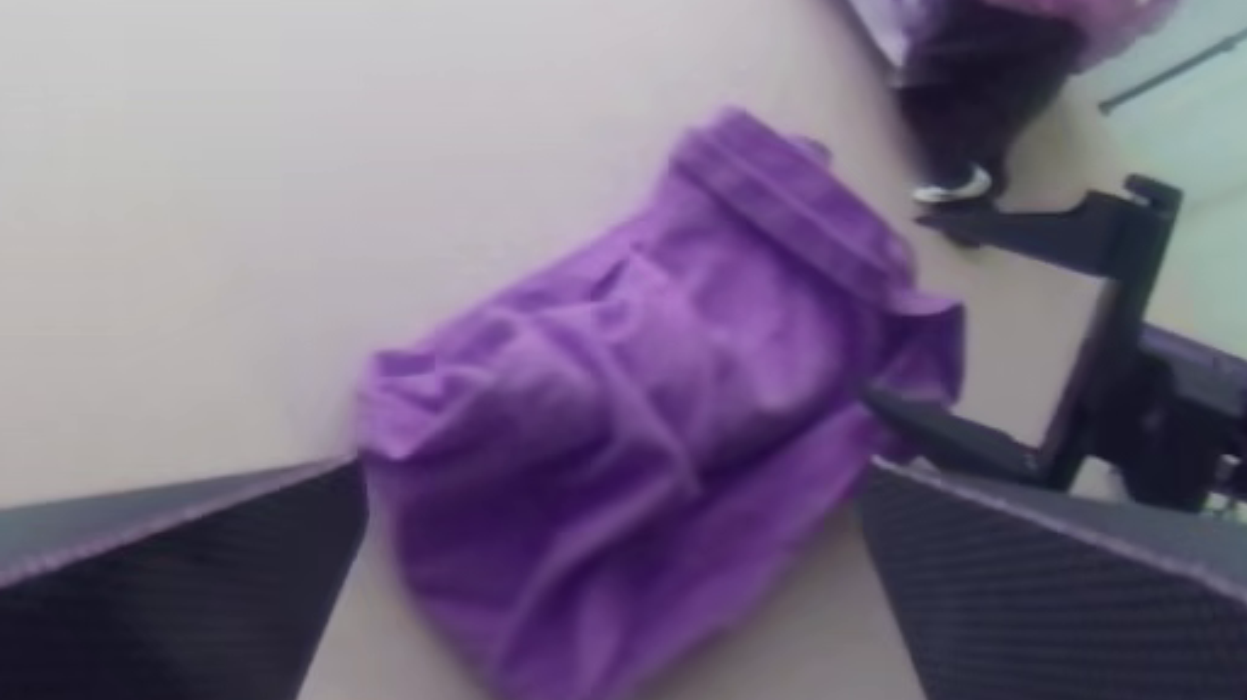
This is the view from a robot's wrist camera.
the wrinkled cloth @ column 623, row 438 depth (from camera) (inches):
11.6
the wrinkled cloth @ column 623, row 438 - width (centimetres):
15.8
